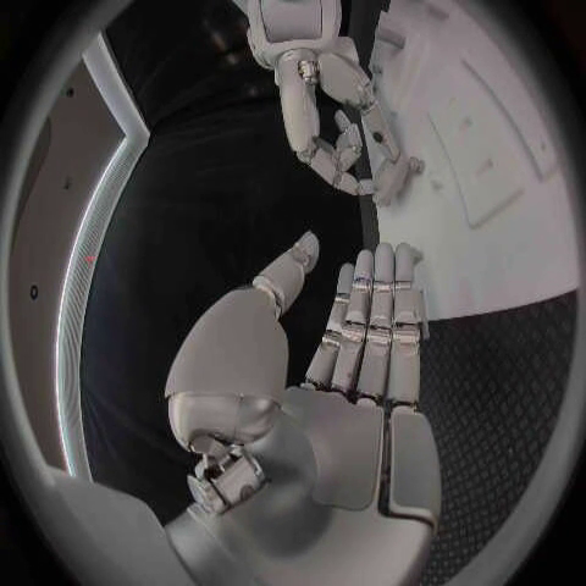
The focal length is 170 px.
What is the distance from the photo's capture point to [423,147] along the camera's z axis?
0.396 feet

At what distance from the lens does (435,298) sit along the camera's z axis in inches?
4.98

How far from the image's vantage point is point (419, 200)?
14.4 centimetres

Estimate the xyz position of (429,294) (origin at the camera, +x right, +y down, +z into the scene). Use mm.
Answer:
(136, 1, 136)

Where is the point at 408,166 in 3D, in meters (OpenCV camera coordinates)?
(0.136, -0.122, 0.150)

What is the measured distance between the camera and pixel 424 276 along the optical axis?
0.144 meters

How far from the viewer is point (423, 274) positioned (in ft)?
0.480

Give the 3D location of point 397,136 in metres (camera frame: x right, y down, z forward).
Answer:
(0.143, -0.177, 0.167)

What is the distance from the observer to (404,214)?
6.92 inches

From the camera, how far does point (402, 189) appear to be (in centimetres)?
17.6

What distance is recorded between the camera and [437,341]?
12.4cm

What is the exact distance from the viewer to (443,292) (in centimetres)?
11.5
